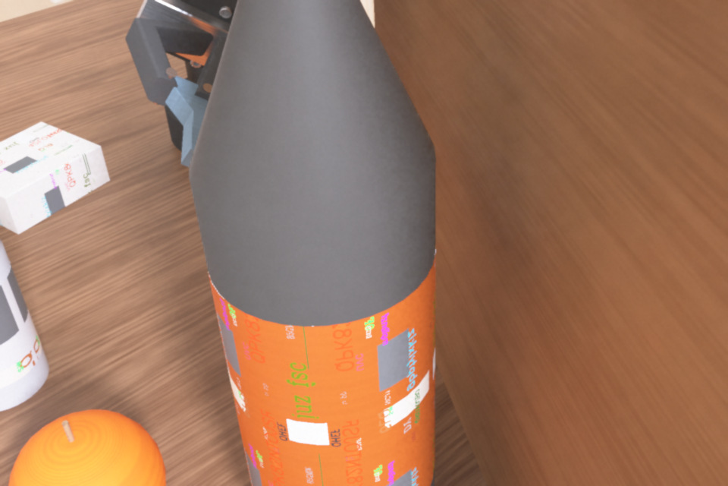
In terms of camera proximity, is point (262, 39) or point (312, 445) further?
point (312, 445)

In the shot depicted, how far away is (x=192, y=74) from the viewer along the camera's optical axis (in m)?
0.605

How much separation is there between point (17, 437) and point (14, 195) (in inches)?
7.45

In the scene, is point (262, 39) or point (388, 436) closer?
point (262, 39)

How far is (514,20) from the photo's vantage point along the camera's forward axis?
251 mm

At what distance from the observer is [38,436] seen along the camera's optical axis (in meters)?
0.346

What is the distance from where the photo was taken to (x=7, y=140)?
1.972 ft

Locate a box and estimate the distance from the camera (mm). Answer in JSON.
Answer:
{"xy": [45, 174], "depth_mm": 560}

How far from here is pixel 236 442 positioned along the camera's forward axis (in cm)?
40.8

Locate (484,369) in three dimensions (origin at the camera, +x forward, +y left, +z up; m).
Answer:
(0.352, -0.051, -0.053)

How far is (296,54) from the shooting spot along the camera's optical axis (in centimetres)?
21.7

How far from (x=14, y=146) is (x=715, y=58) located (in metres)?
0.539

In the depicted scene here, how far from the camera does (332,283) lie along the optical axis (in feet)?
0.789

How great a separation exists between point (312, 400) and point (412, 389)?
0.036m

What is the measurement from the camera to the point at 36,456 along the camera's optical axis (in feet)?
1.100

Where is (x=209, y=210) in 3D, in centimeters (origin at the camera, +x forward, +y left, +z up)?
(24.1, 4.4, 0.9)

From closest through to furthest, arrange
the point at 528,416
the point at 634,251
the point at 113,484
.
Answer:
the point at 634,251, the point at 528,416, the point at 113,484

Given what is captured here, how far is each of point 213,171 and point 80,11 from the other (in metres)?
0.730
